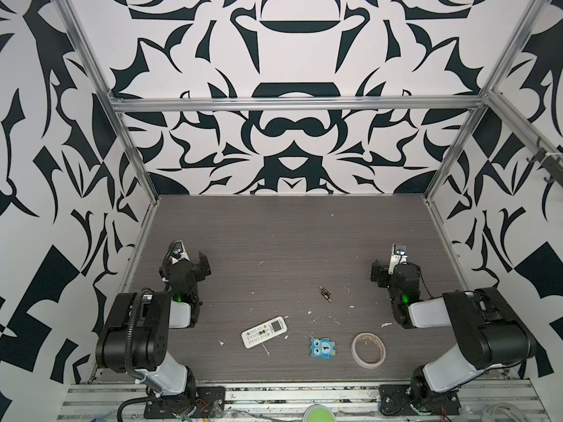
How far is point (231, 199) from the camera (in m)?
1.223
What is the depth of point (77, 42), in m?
0.795
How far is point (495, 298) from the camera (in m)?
0.517
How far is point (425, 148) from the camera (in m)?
1.112
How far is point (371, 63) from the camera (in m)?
0.870
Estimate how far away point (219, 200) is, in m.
1.212
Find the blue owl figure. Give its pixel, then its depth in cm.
(325, 347), 82.8 cm
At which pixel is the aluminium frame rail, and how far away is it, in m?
(205, 101), 0.960 m
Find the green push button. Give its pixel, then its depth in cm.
(319, 421), 71.0 cm
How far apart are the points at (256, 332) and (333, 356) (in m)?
0.226
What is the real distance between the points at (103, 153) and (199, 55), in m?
0.436
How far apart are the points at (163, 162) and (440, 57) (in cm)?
99.1
